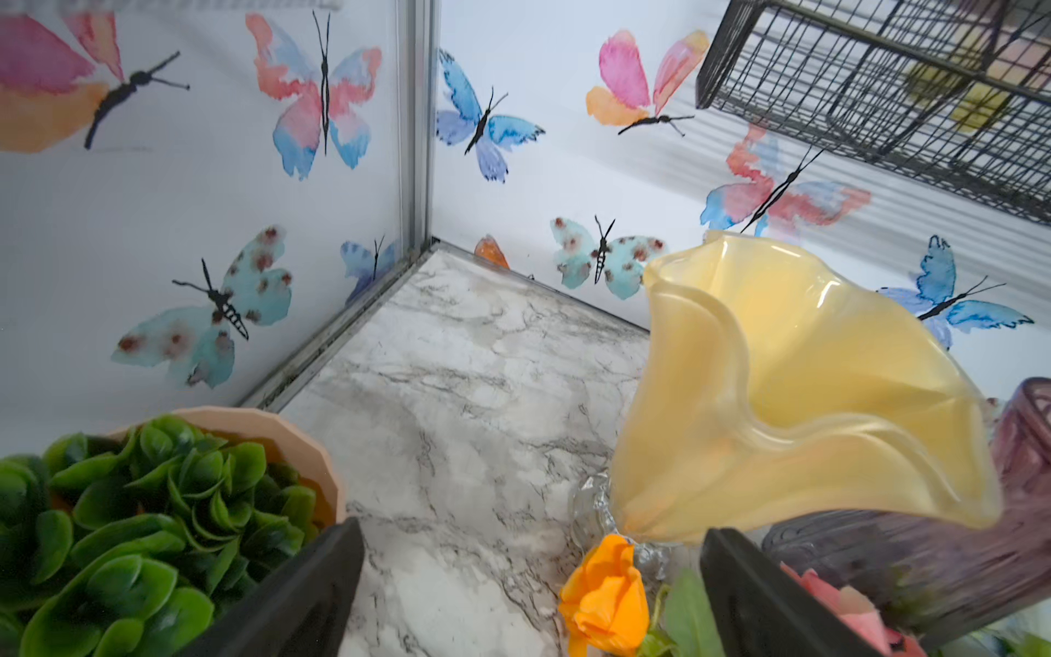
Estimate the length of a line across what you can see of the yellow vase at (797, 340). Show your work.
Real size: about 12.5 cm
Edges: (793, 247), (806, 512)
Size in pixels = sqrt((806 - 793)^2 + (512 - 247)^2) = 265 px
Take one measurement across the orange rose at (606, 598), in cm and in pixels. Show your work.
Real size: about 5.7 cm
Edges: (559, 609), (643, 590)
Size in pixels = sqrt((643 - 559)^2 + (609 - 590)^2) = 86 px
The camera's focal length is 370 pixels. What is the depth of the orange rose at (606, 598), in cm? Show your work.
Depth = focal length * real size / size in pixels = 370 * 5.7 / 86 = 24.5 cm
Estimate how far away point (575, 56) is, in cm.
37.2
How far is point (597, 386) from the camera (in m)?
0.414
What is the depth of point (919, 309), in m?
0.406
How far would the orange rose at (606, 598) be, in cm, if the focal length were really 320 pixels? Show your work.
Depth = focal length * real size / size in pixels = 320 * 5.7 / 86 = 21.2 cm
